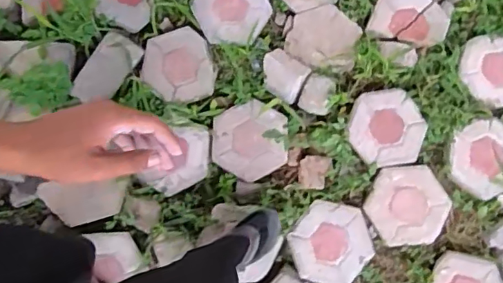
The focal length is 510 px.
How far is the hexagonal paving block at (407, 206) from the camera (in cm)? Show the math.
Endpoints: (363, 207), (451, 207)
True span ≈ 23.1 cm
Span in pixels = 451 - 363 = 88 px
Depth = focal length * true span / span in pixels = 510 * 23.1 / 88 = 133.9 cm
